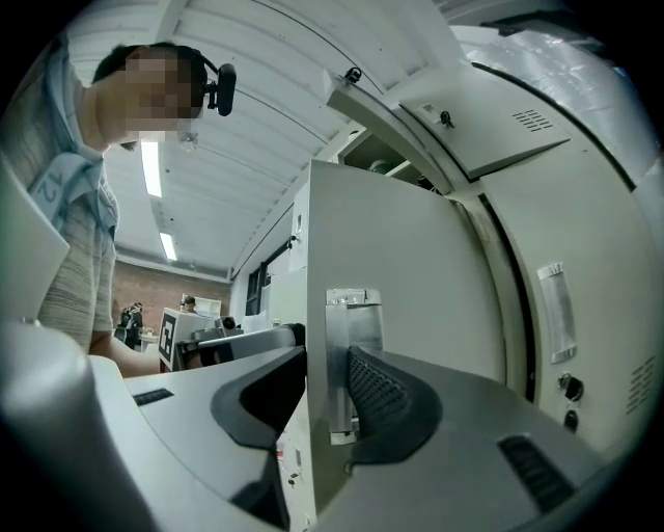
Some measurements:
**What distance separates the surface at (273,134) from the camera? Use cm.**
121.7 cm

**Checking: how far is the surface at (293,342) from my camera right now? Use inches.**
5.5 in

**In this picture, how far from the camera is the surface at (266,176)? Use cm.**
167.8 cm

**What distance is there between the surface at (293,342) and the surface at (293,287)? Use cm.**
32.1 cm

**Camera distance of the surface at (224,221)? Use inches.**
91.9 in

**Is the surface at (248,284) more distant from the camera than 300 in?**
No

